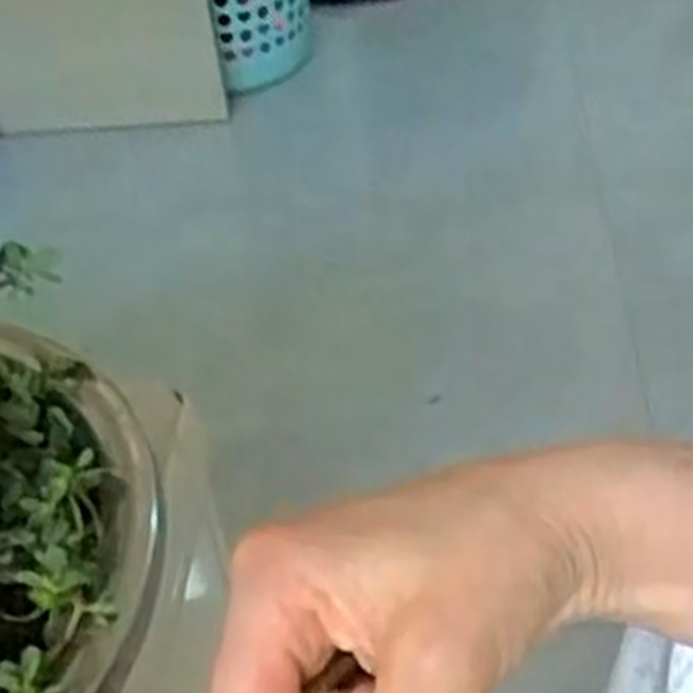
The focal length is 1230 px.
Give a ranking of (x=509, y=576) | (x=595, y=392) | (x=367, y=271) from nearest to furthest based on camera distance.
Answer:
(x=509, y=576), (x=595, y=392), (x=367, y=271)

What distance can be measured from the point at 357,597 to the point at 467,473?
0.144 feet

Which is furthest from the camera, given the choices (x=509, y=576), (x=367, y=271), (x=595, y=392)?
(x=367, y=271)

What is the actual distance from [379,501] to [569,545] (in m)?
0.049

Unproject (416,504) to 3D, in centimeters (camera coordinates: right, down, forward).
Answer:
(1.7, 3.9, 29.9)

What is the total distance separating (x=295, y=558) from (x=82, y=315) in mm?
1847

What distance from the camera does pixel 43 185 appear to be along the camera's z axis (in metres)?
1.957

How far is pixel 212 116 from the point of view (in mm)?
2004

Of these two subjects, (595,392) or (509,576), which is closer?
(509,576)

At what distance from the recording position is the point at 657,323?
4.811ft

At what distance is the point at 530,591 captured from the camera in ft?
0.943

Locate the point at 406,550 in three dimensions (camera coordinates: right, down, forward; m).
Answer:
(0.015, 0.049, 0.291)

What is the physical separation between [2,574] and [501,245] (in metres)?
1.235

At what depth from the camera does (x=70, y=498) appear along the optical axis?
0.401m

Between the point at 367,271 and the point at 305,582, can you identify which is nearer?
the point at 305,582

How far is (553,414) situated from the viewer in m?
1.447

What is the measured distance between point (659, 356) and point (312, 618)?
1.234 metres

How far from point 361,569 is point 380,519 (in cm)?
1.4

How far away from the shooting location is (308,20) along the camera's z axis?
6.885ft

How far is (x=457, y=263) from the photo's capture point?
1.552 metres

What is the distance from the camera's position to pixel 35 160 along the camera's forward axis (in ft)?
6.368

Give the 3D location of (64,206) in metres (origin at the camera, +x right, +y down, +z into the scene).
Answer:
(-0.437, -0.217, 1.979)
